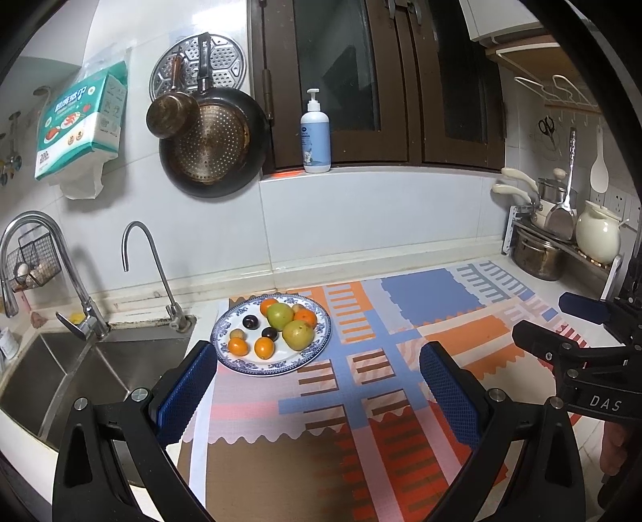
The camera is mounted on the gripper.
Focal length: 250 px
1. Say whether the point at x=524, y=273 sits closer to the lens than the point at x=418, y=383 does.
no
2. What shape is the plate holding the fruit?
Oval
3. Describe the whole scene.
A kitchen counter is covered by a colourful patterned mat, with a plate of mixed round fruit on it. A metal sink with two taps is on the left, and pans hang on the tiled wall beside a dark cabinet or window with a pump bottle in front. Black gripper jaws reach in from the bottom corners, and a rack with a pot, a jug and utensils stands on the right.
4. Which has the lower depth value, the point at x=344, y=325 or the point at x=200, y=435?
The point at x=200, y=435 is nearer.
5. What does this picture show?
It shows a kitchen counter with a plate of fruit on a colourful mat, seen between two black grippers.
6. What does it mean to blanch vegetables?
Boil briefly, then cool quickly
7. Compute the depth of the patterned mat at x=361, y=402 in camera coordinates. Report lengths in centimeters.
Maybe 29.6 cm.
